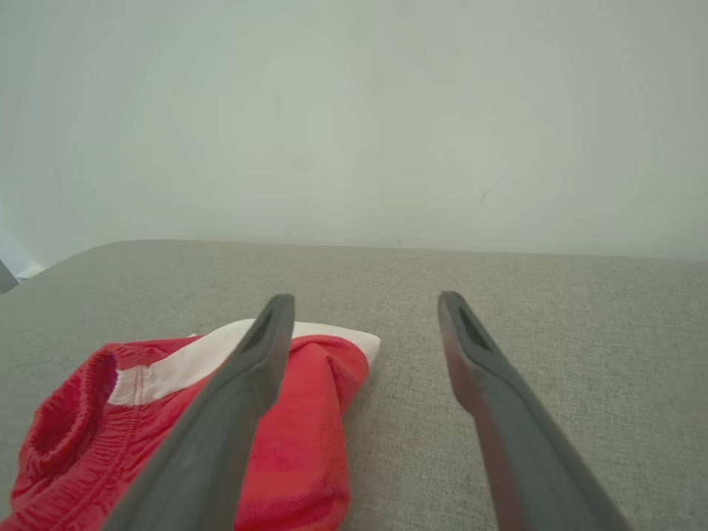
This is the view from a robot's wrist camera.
**Question:** Tell me the distance from the camera to pixel (x=70, y=426).
**Answer:** Around 17.9 cm.

**Question:** Give me the range from the camera to pixel (x=80, y=332).
**Answer:** Around 32.9 cm.

**Question:** the depth at pixel (x=153, y=377)?
**Answer:** Around 20.1 cm.

**Question:** What's the 3D distance pixel (x=236, y=61) to pixel (x=70, y=426)?
**Answer:** Around 46.8 cm.

**Question:** For pixel (x=236, y=61) and pixel (x=364, y=312), whose distance to the camera is larger?
**Answer:** Pixel (x=236, y=61).

**Question:** Pixel (x=287, y=136) nearer to the lens than pixel (x=581, y=316)? Write 1 for yes and 0 for no.
**Answer:** 0

